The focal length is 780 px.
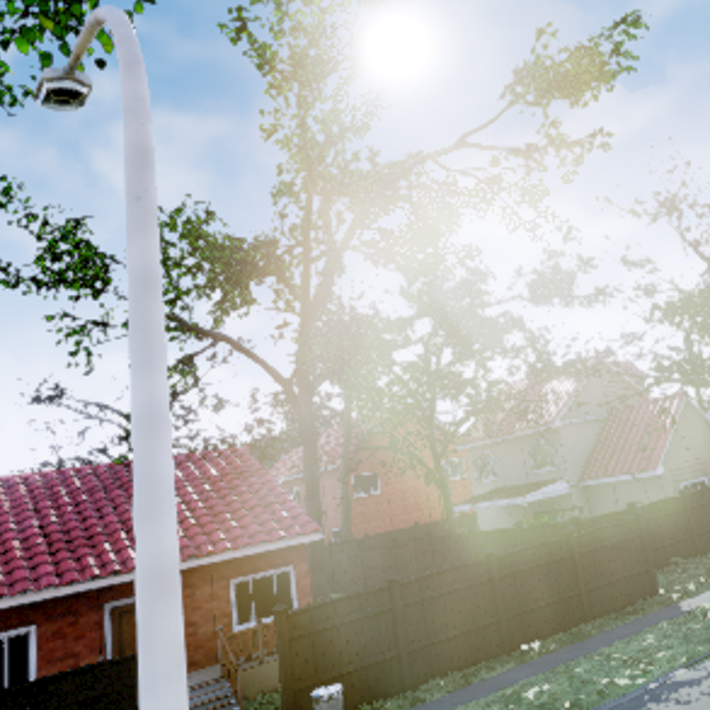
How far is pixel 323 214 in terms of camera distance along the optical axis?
3897 centimetres

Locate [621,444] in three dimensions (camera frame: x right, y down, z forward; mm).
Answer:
(13571, 4425, 38588)

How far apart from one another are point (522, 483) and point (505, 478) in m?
1.41

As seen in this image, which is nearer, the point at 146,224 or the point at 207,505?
the point at 146,224

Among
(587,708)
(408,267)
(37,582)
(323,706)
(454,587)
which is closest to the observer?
(587,708)

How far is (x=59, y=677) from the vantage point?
662 inches

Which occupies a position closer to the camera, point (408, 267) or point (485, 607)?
point (485, 607)

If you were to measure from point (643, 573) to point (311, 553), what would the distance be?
627 inches

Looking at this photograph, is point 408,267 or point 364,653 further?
point 408,267

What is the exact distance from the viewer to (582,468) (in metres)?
39.9

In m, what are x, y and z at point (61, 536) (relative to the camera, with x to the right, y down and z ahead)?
(-7.82, 4.75, 24.40)

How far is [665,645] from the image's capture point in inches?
756

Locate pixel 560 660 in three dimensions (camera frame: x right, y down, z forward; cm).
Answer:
(521, 734, 1989)

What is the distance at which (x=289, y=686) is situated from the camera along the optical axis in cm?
1866

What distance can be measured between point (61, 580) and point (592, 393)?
91.9 feet

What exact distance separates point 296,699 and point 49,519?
10.2 meters

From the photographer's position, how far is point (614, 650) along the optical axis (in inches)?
773

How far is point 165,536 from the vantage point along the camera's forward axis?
4575 millimetres

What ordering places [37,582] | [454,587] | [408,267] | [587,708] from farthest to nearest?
[408,267] → [37,582] → [454,587] → [587,708]

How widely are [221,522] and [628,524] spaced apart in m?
12.6

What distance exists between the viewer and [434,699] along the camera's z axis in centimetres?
1910

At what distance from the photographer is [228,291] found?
4132 centimetres

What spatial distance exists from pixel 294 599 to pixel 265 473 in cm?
482
